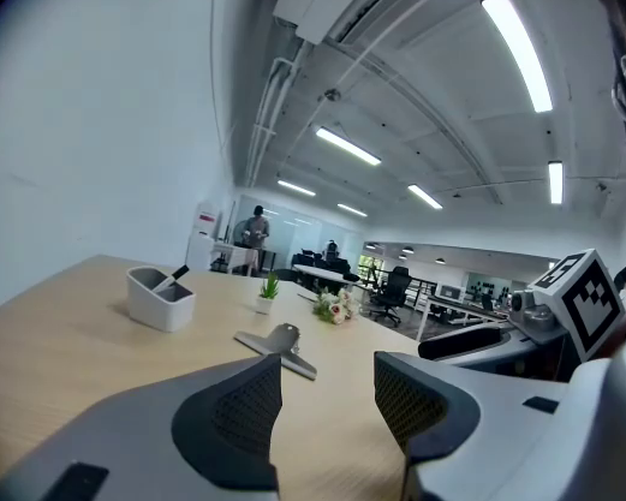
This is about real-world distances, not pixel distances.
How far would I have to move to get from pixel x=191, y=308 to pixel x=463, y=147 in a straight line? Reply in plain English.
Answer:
Just about 3.96 m.
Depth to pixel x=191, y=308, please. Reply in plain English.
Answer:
It's roughly 0.34 m from the lens.
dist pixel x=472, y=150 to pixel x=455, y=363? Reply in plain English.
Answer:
The distance is about 4.02 m.
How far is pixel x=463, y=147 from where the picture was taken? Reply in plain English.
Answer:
Around 2.33 m.
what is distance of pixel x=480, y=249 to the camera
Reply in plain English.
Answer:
It's about 3.62 m away.
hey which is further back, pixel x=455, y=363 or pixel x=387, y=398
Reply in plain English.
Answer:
The more distant is pixel x=455, y=363.
